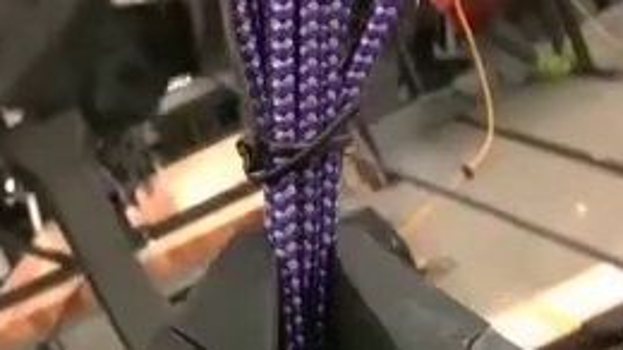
Seen from the camera, the spot at (511, 152) lies at a depth of 14.0 feet.
The distance from the camera to the spot at (485, 111) is 16.6 feet.
Out of the spot at (259, 147) and the spot at (454, 46), the one further from the camera is the spot at (454, 46).
